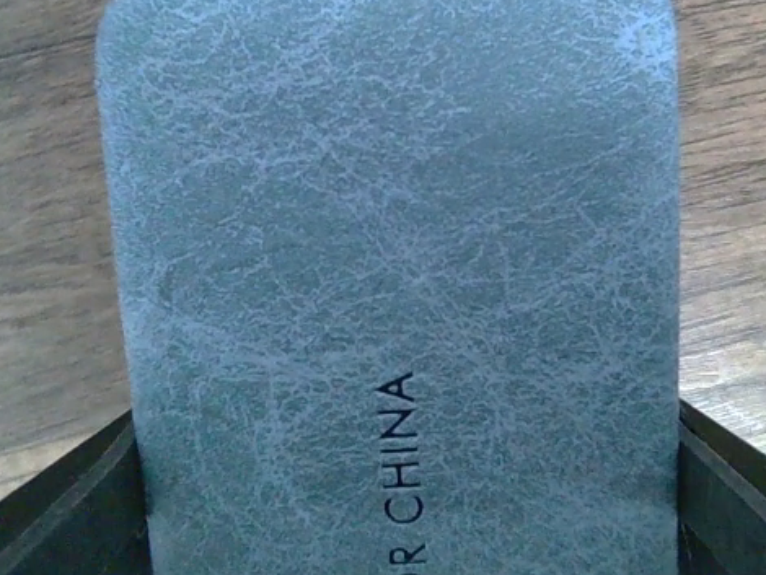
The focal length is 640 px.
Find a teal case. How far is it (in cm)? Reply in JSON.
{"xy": [390, 266], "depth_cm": 7.0}
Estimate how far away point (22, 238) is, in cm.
10.7
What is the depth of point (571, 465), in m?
0.072
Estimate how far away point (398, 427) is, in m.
0.072
